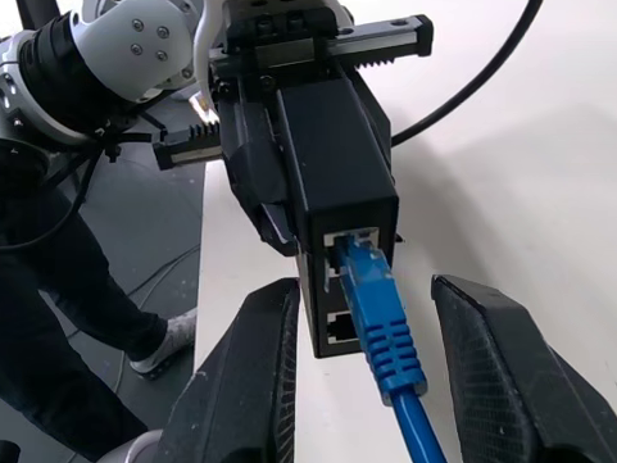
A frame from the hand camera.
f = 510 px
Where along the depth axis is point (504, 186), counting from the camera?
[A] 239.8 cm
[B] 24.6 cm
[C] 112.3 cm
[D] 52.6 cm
B

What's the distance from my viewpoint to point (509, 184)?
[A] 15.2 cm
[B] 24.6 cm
B

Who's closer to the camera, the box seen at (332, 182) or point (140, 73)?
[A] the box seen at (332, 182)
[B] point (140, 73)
A

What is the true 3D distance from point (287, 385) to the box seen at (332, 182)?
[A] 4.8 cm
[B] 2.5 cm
A

